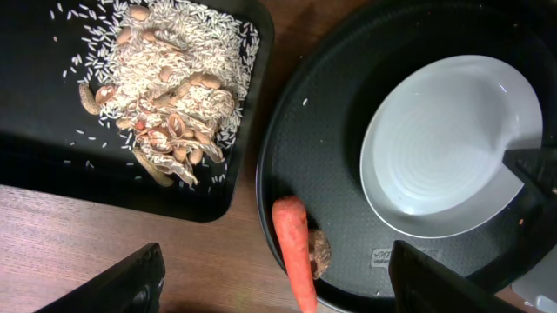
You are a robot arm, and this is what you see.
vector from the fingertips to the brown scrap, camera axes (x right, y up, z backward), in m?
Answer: [0.043, -0.063, -0.186]
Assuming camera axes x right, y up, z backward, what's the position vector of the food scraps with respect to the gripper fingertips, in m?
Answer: [-0.094, 0.085, -0.141]
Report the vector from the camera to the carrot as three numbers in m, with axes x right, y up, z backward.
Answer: [0.015, -0.091, -0.269]
